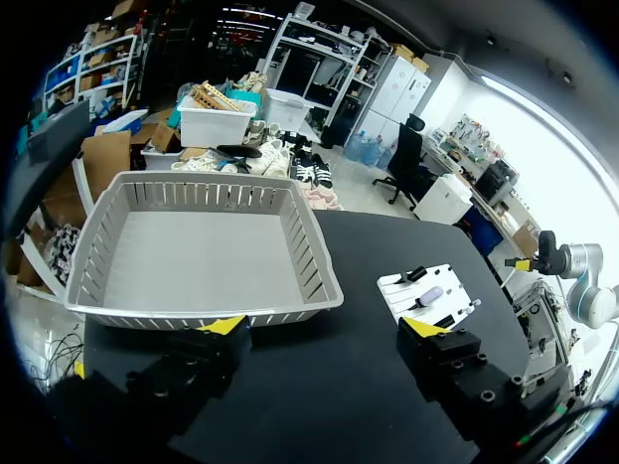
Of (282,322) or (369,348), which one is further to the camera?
(369,348)

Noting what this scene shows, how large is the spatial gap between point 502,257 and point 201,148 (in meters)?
3.539

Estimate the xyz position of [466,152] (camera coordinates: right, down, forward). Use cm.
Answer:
(255.2, -136.9, 257.0)

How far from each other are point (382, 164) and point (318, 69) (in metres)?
1.920

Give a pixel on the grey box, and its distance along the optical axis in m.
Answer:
(194, 259), 0.283 m

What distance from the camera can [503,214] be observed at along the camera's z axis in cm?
183.0

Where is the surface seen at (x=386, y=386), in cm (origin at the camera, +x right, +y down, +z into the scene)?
(10.7, 22.5, 23.0)

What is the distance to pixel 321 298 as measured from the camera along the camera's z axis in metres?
0.258

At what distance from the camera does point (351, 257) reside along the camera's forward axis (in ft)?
1.308

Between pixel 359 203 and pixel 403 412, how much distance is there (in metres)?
2.081

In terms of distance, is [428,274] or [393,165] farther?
[393,165]

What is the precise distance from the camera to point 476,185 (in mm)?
2134

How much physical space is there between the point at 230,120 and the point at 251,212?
2.482 ft

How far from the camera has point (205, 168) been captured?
2.433 ft

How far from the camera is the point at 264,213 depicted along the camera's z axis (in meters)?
0.400

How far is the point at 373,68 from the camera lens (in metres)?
2.508

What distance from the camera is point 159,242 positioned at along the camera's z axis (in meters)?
0.275

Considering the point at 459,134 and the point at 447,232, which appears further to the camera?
the point at 459,134
